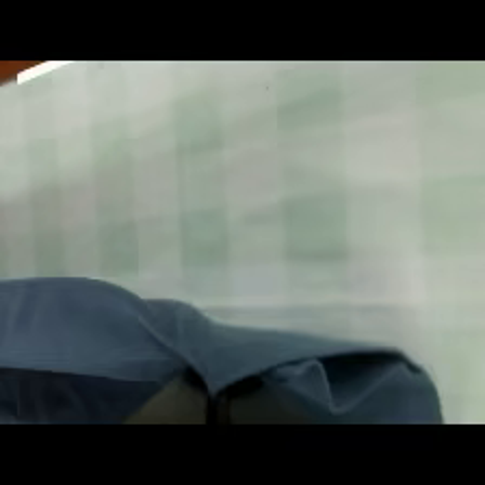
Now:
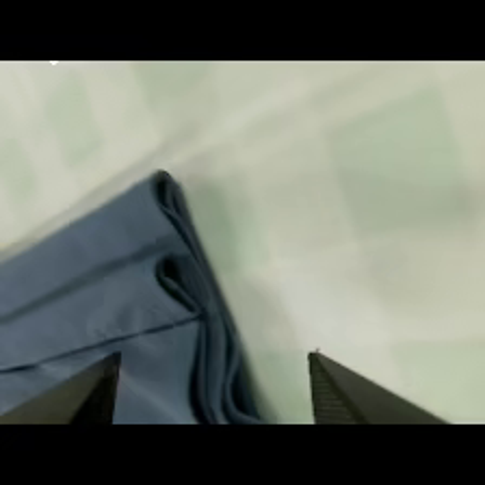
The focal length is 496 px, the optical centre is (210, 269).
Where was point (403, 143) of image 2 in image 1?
out of view
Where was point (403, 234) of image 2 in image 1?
out of view
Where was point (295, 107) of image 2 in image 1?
out of view
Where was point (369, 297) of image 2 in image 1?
out of view
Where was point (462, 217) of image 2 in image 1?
out of view
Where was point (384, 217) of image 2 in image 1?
out of view
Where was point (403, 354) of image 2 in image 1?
out of view
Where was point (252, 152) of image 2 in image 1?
out of view
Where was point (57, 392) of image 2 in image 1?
on the gripper
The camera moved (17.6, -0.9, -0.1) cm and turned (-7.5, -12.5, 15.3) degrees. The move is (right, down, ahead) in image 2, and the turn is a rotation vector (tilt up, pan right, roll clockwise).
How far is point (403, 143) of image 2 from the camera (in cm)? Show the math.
In image 1: out of view, so can't triangulate
Depth ≈ 16.8 cm
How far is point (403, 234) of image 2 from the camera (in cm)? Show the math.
In image 1: out of view, so can't triangulate
Depth ≈ 17.8 cm
